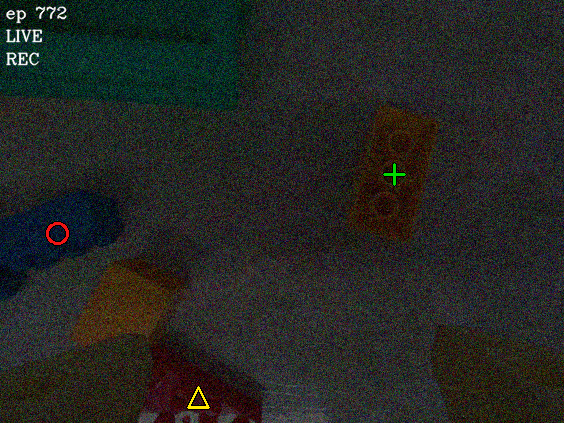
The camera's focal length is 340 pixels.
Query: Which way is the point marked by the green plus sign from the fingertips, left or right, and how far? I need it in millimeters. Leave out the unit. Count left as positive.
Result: -54
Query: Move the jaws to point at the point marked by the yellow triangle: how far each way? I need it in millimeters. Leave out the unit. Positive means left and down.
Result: [43, 76]
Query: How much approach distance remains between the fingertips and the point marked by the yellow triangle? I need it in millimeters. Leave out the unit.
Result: 41
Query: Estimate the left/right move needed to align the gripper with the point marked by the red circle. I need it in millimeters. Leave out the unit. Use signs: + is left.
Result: 103
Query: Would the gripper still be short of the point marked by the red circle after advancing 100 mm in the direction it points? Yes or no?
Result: No
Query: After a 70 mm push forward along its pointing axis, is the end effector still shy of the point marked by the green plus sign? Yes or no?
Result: Yes
